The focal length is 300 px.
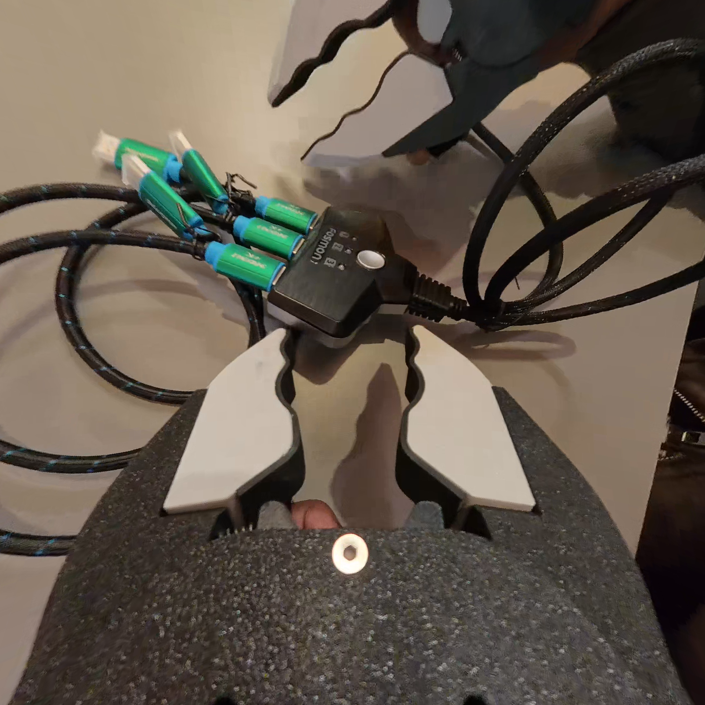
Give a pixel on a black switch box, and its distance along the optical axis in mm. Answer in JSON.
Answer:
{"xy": [332, 282], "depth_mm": 134}

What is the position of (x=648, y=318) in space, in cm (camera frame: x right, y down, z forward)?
(22.5, -2.6, 22.6)

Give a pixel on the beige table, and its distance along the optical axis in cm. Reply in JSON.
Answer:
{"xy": [114, 76], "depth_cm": 18.6}

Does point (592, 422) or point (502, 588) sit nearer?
point (502, 588)

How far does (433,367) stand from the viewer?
10.0cm

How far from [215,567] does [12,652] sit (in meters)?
0.16

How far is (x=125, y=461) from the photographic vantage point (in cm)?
12.3

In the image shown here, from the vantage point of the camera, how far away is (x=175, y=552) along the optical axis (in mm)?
53

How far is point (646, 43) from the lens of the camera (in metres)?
0.16

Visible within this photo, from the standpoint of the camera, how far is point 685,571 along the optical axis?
0.17 meters

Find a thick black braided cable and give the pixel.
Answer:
[585,220]

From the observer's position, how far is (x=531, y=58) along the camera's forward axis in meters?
0.12

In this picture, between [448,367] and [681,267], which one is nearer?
[448,367]

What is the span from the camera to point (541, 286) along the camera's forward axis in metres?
0.21

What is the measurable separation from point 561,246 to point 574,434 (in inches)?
5.39

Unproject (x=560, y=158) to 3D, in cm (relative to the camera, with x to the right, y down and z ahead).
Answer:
(17.4, -16.3, 24.8)

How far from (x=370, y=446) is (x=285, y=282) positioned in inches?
3.86

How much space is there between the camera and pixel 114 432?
5.56 inches

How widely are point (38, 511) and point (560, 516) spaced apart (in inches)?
7.65

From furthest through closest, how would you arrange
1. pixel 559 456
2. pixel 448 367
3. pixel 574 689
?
1. pixel 448 367
2. pixel 559 456
3. pixel 574 689
